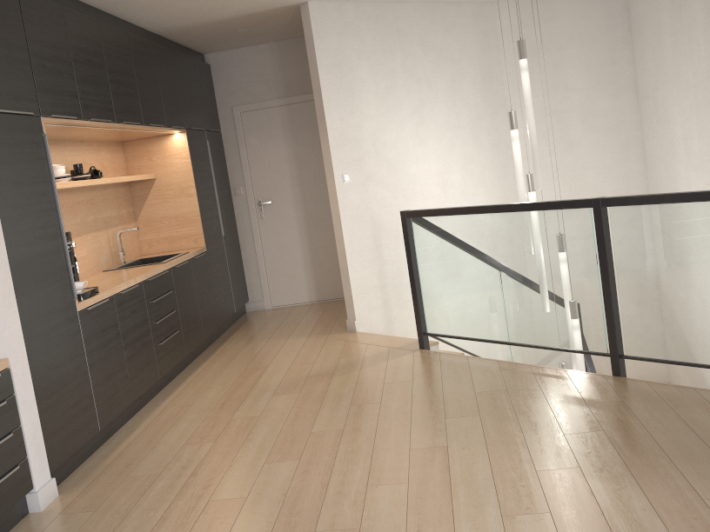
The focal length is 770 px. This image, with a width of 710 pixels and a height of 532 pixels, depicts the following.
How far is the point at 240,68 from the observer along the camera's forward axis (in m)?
7.75

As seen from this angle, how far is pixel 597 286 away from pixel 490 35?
3.84 m

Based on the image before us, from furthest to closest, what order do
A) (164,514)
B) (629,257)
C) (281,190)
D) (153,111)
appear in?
(281,190), (153,111), (629,257), (164,514)

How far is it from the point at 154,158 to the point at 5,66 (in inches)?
115

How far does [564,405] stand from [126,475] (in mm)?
2270

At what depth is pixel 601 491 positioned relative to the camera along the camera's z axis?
10.0 ft

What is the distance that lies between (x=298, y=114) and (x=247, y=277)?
1.78 meters

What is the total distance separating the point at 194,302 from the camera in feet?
20.7

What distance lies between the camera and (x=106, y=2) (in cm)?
505

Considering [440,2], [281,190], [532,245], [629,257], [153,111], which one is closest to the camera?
[629,257]

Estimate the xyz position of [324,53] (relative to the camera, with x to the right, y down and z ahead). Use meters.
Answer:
(-0.24, -1.71, 6.17)

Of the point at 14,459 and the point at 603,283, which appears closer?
the point at 14,459

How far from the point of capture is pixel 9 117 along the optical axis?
377cm

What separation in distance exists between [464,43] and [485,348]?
2.96 meters

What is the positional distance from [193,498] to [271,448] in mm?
594

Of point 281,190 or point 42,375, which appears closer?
point 42,375

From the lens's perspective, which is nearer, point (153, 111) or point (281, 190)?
point (153, 111)

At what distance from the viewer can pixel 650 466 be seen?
321 centimetres

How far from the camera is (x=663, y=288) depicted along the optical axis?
4085 mm

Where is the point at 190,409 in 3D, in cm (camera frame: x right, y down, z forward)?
(-104, 92, 489)

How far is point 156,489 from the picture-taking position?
3674mm

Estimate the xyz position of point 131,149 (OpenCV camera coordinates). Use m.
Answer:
(-1.98, -1.04, 6.73)

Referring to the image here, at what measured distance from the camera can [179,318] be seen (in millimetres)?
5893
